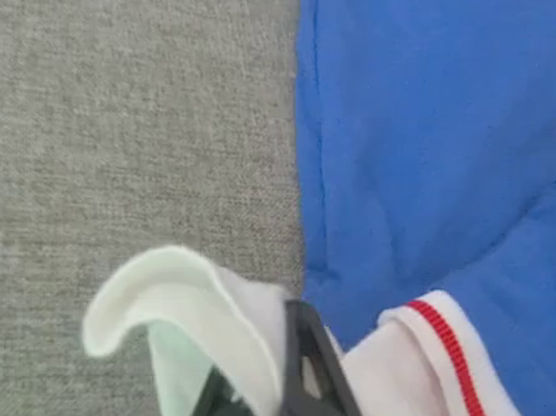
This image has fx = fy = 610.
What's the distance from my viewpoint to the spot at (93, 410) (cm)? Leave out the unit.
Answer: 12.0
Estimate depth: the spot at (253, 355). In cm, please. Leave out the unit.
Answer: 8.2
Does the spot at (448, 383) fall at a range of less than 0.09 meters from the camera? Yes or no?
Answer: No.
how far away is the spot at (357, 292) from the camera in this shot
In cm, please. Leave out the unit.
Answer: 14.5
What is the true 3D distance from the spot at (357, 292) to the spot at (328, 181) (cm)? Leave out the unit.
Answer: 3.0
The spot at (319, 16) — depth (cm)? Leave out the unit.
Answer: 18.6
